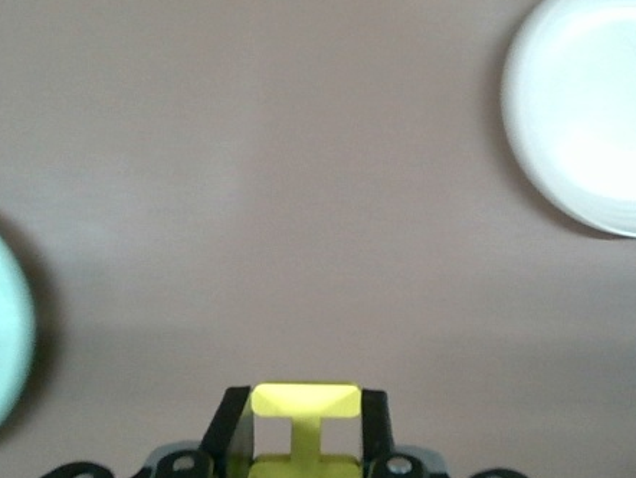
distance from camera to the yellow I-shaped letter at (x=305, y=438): 5.9 inches
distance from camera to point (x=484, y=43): 16.4 inches
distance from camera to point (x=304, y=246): 16.3 inches
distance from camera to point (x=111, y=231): 16.5 inches
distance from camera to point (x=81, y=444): 16.3 inches
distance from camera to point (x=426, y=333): 16.2 inches
